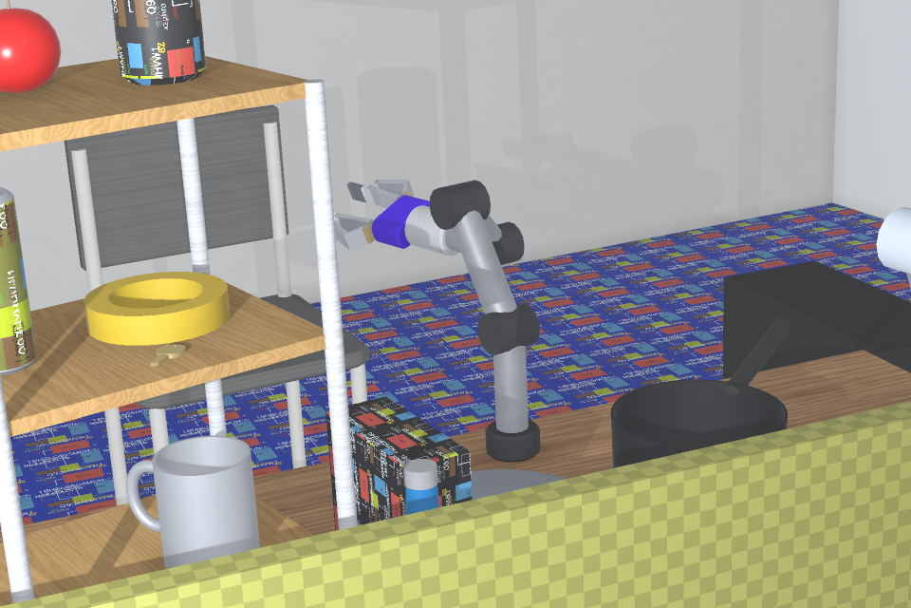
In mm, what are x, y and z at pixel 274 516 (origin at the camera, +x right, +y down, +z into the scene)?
(-158, 186, 1356)

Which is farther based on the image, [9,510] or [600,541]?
[9,510]

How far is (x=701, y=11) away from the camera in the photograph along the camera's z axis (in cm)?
491.7

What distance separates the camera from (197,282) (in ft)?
4.171

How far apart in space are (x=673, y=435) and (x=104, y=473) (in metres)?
1.941

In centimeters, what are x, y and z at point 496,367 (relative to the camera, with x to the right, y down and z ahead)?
(5.1, 7.8, 192.2)

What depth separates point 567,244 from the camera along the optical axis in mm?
4927

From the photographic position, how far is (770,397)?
5.931 ft

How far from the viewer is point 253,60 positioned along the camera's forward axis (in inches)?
169.55

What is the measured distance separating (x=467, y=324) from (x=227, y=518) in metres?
3.111

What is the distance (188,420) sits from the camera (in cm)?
377.2

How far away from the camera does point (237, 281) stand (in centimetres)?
446.2

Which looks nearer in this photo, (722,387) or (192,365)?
(192,365)

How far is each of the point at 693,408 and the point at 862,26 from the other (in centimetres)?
351.0

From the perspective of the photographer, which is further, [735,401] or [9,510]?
[735,401]

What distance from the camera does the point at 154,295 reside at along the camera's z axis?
1289mm

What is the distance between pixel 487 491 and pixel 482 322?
21.1 centimetres

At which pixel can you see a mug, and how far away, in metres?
(199, 501), 1.228 metres

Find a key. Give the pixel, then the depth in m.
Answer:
(168, 353), 1.172 m
